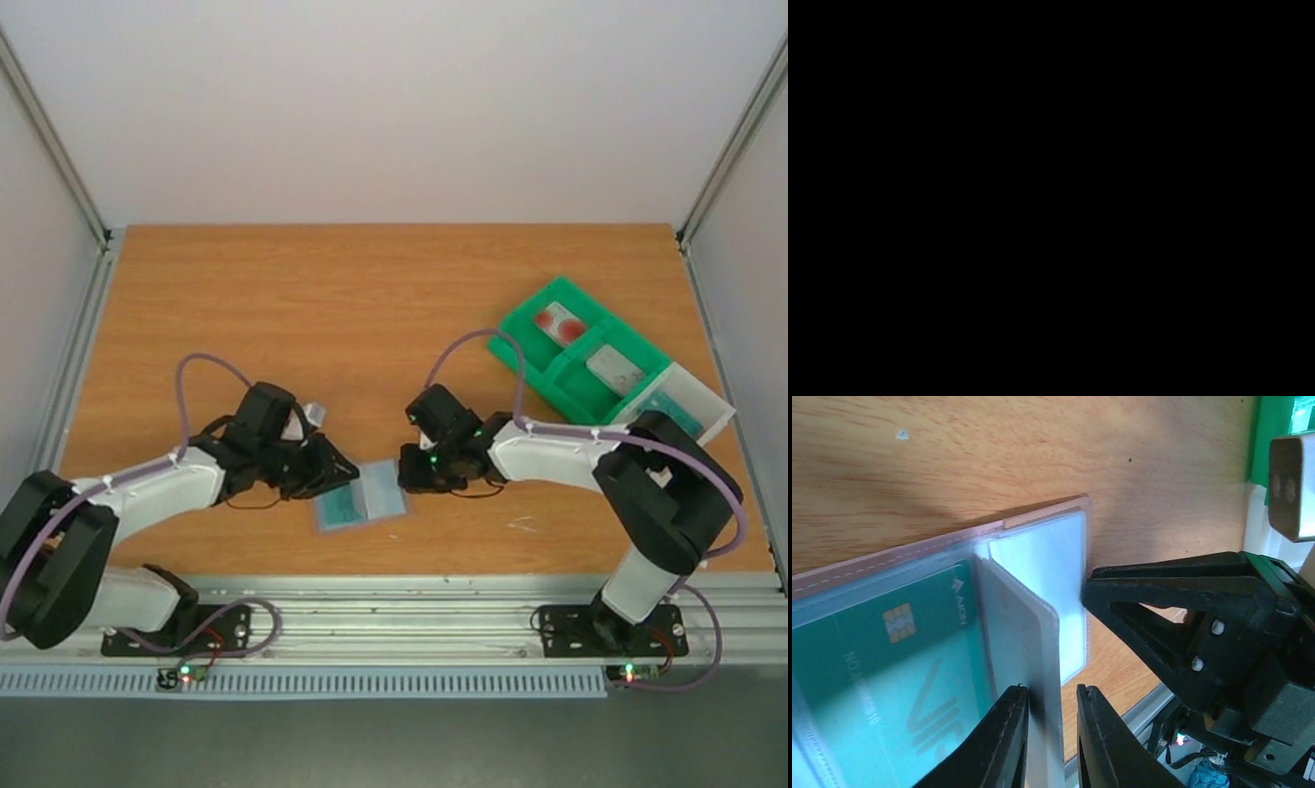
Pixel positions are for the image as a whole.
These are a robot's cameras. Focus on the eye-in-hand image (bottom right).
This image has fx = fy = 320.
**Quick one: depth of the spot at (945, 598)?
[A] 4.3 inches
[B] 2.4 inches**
[A]

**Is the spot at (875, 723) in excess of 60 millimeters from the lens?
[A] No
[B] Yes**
[B]

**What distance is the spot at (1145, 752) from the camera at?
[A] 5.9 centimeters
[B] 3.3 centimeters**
[A]

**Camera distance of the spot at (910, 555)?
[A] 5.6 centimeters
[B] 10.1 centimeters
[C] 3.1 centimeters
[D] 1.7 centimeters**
[B]

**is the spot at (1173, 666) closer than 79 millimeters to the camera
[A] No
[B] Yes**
[A]

